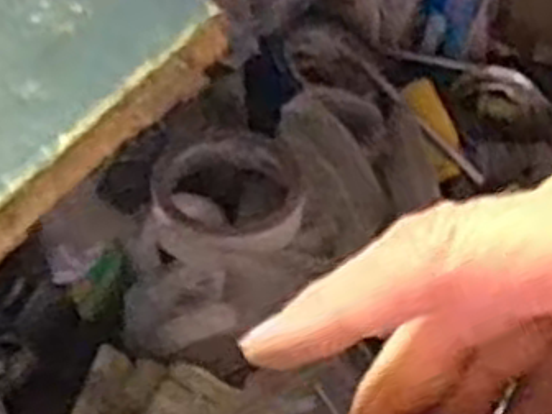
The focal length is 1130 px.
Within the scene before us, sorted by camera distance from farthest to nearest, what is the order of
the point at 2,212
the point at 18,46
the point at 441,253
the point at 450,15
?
1. the point at 450,15
2. the point at 18,46
3. the point at 2,212
4. the point at 441,253

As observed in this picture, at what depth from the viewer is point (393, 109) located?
47.3cm

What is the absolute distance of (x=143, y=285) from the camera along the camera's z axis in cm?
43.3

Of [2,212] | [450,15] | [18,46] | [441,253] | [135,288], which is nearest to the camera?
[441,253]

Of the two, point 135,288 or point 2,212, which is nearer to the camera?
point 2,212

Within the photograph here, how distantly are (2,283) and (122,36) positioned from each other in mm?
138

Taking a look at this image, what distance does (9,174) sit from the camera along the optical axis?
0.890 feet

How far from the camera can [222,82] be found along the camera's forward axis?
477 millimetres

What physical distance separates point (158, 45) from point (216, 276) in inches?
5.77

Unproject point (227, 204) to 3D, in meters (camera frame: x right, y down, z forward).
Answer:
(-0.020, -0.001, 0.468)

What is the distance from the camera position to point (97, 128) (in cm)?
28.5

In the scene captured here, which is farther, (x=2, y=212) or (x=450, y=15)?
(x=450, y=15)

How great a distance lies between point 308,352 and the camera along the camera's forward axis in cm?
24.3

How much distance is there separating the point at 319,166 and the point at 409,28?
0.332ft

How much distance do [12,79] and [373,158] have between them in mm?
203

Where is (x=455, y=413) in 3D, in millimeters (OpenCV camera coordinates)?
(44, 50, 274)

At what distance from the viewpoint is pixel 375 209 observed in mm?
449

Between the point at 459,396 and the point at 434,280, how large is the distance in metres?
0.056

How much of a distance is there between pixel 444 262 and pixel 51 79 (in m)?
0.120

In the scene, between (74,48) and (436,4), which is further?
(436,4)

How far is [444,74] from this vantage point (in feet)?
1.633

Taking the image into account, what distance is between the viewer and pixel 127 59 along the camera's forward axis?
0.295 metres

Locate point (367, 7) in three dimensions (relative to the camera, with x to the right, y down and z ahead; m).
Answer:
(0.040, -0.088, 0.507)
